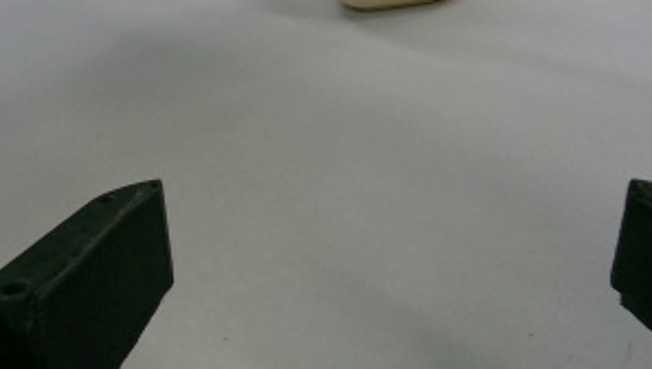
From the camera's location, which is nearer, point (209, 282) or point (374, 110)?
point (209, 282)

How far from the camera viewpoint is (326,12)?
29.6 centimetres

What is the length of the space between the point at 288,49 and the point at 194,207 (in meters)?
0.12

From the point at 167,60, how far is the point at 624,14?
0.851 feet

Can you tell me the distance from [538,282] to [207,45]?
0.752ft

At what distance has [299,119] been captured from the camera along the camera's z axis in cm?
23.0

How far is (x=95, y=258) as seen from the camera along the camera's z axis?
72 mm

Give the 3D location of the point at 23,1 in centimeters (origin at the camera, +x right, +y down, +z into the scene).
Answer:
(-24.0, -14.6, 38.2)

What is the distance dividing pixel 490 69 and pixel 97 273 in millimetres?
209

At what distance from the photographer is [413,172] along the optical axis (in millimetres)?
196

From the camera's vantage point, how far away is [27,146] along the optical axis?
252 millimetres

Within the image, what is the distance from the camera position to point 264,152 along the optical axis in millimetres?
219

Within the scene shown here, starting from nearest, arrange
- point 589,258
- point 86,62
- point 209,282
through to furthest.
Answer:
1. point 589,258
2. point 209,282
3. point 86,62

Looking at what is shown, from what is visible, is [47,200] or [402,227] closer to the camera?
[402,227]

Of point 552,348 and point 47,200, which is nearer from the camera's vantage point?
point 552,348

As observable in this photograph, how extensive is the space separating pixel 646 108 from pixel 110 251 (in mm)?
215

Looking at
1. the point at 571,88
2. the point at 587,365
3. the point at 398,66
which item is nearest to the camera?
the point at 587,365

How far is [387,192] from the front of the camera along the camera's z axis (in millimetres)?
192

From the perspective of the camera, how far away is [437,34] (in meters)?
0.26

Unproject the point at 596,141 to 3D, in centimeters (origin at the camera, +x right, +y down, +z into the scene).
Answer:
(11.1, -1.8, 19.0)

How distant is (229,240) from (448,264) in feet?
0.28

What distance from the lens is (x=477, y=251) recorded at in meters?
0.17

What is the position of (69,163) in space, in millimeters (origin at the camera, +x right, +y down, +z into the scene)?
(-124, -10, 237)
